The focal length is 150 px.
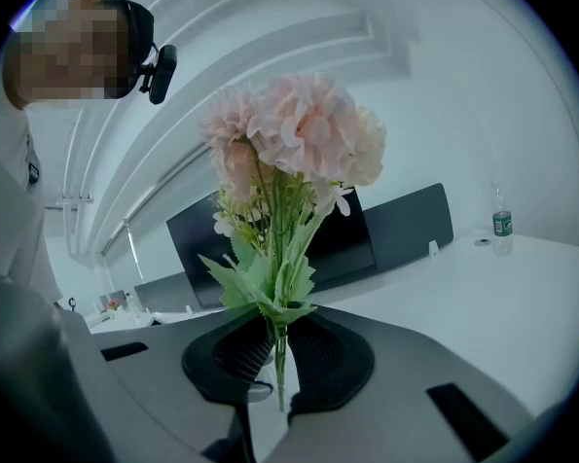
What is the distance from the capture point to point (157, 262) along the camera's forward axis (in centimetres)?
103.8

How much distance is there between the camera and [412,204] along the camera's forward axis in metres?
0.426

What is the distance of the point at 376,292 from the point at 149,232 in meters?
1.687

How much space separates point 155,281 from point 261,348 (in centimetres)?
107.2

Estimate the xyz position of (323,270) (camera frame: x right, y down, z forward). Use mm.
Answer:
(91, 105, 382)

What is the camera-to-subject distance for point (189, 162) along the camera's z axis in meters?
0.850

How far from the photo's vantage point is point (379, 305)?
0.349m

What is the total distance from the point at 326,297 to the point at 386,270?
240 mm

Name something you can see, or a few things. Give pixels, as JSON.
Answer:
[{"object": "blooms", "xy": [296, 135]}, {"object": "thin green stems", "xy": [279, 373]}]

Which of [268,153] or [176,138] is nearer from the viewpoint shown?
[268,153]

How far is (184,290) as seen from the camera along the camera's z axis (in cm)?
65.1

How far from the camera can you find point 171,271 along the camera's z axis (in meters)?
0.994

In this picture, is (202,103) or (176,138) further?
(176,138)

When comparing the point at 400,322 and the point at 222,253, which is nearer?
the point at 400,322

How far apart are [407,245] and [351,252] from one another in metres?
0.273

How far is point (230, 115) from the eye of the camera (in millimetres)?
66

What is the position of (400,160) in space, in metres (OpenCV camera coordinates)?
(0.433, -0.273, 0.461)

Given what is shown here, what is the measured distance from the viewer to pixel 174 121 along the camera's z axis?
2.159ft
